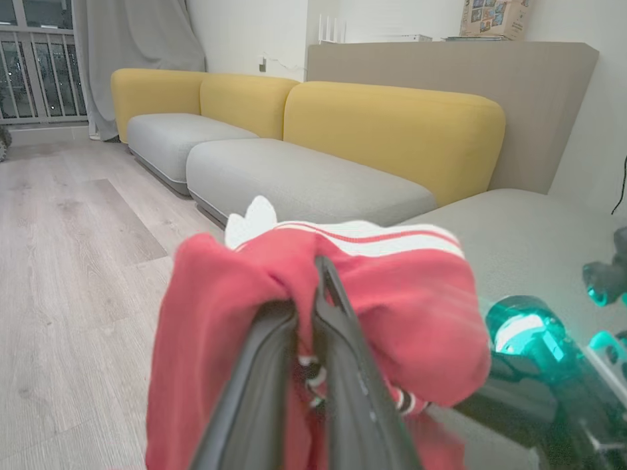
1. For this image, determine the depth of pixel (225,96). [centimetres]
I'd estimate 241.6cm.
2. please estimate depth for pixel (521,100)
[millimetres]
Pixel (521,100) sits about 1246mm away.
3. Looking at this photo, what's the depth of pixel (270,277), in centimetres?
Pixel (270,277) sits about 8.9cm away.
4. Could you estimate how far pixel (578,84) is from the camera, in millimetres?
1166mm, roughly.
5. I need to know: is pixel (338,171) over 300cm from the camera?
Nope.
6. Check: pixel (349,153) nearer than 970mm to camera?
Nope.
